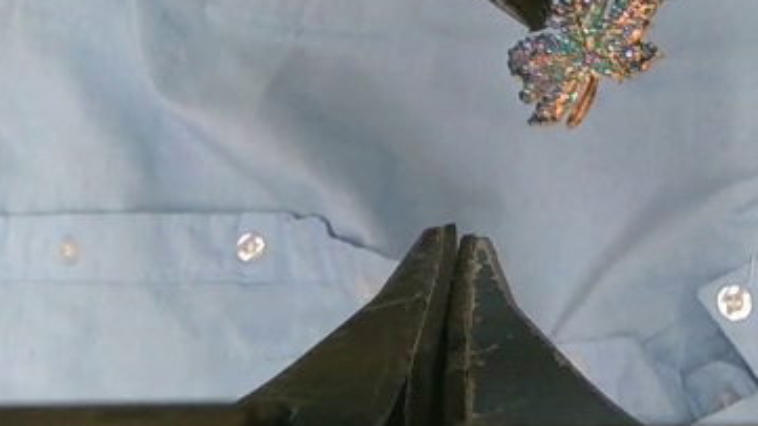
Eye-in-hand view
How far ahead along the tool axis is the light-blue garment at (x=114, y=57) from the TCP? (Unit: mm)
177 mm

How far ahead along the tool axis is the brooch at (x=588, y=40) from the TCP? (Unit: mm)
44 mm

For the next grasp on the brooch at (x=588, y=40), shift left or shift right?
right

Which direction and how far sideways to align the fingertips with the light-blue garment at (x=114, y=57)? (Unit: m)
left by 0.161 m

